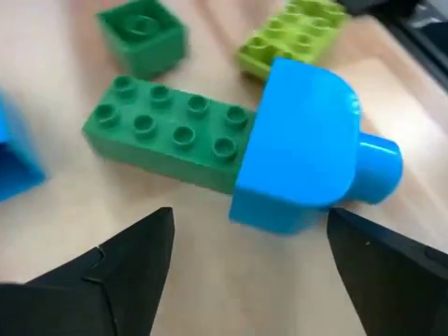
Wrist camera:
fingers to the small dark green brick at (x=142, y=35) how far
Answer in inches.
4.0 inches away.
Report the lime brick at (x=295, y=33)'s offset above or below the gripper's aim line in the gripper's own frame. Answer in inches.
For the arm to point straight at the lime brick at (x=295, y=33), its up/down shift in gripper coordinates is 2.7 inches up.
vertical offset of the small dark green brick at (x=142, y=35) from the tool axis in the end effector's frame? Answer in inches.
Move 2.6 inches up.
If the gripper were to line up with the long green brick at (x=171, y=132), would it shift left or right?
left
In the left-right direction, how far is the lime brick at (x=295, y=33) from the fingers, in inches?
0.9 inches to the right or so.
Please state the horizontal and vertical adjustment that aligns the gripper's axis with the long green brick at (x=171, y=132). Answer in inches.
Go 1.3 inches to the left and 1.2 inches up.
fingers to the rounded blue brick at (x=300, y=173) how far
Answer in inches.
About 1.2 inches.
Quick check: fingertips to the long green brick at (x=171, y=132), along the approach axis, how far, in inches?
0.8 inches forward.
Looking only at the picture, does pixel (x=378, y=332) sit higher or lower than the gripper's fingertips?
In the picture, pixel (x=378, y=332) appears lower than the gripper's fingertips.
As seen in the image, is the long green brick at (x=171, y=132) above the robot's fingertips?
Yes.
